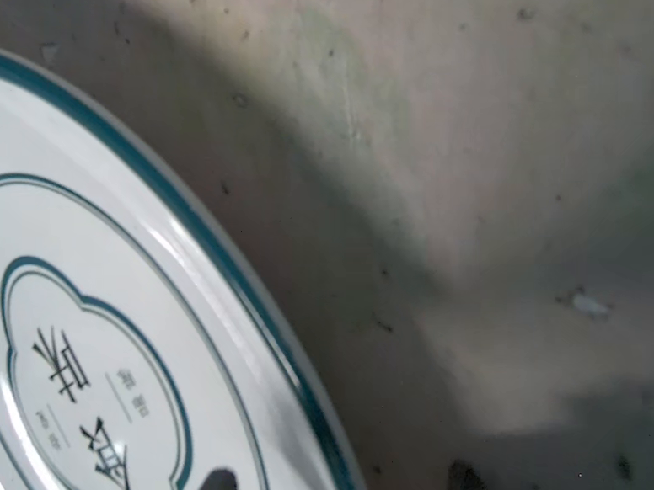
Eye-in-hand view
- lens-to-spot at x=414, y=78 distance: 0.078 metres
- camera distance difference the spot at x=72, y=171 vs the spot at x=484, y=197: 0.032 metres
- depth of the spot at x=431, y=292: 0.089 metres
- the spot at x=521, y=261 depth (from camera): 0.080 metres
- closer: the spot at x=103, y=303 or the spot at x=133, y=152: the spot at x=133, y=152
